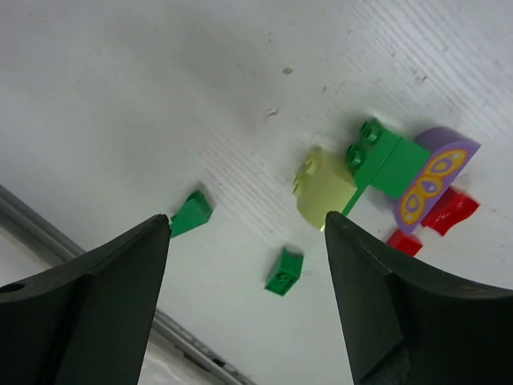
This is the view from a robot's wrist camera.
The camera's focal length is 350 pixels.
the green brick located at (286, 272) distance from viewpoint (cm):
24.0
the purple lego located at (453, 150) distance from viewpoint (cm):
18.5
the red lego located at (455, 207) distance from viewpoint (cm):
21.3
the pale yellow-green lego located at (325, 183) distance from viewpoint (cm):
18.9
